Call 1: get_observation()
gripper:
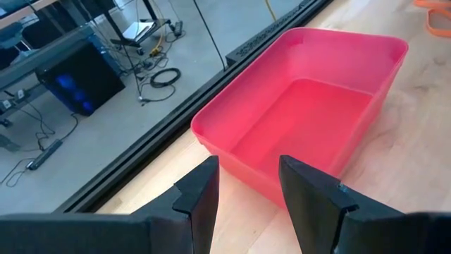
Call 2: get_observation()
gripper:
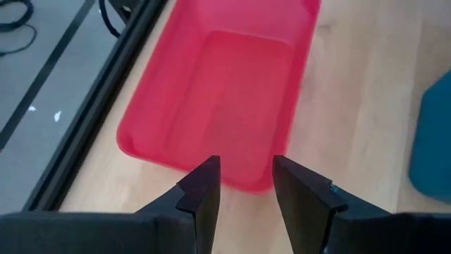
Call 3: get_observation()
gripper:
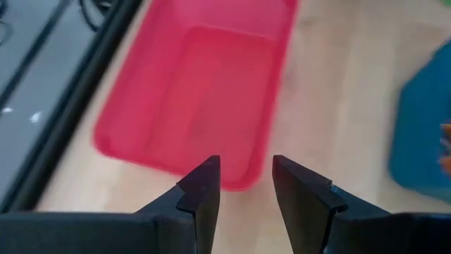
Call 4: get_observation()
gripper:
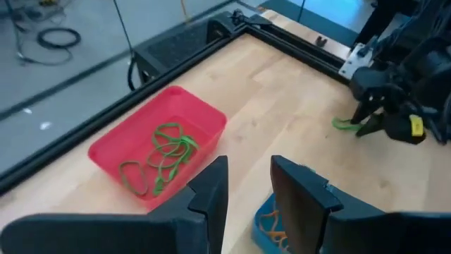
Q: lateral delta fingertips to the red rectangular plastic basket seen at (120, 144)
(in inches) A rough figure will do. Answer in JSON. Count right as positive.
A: {"right_in": -7}
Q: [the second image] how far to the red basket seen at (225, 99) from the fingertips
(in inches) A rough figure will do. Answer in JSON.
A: {"value_in": 6}
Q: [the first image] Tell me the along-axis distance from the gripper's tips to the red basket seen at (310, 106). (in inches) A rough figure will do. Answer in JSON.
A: {"value_in": 7}
